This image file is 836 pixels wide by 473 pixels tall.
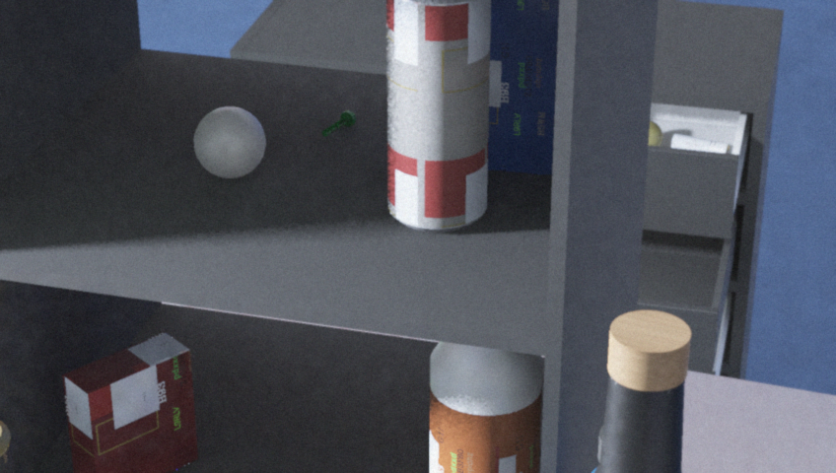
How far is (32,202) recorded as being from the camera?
97.2cm

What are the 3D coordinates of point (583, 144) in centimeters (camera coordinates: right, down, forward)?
(7.7, -4.3, 83.0)

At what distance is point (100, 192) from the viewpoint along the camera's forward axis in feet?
3.222

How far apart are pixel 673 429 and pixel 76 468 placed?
491 mm

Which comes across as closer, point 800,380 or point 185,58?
point 185,58

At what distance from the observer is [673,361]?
2.151 feet

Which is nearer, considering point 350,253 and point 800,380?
point 350,253

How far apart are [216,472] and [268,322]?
17.5 cm

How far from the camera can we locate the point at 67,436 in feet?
3.652

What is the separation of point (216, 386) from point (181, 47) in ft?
9.164

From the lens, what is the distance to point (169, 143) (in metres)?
1.037

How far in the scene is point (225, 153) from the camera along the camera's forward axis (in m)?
0.973

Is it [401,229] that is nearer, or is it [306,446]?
[401,229]

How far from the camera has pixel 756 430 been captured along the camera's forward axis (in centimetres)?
113.2

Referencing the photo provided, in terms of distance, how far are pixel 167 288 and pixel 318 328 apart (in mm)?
342

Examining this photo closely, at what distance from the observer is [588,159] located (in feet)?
2.794

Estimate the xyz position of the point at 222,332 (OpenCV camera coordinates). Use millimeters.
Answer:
(-134, 66, 1221)
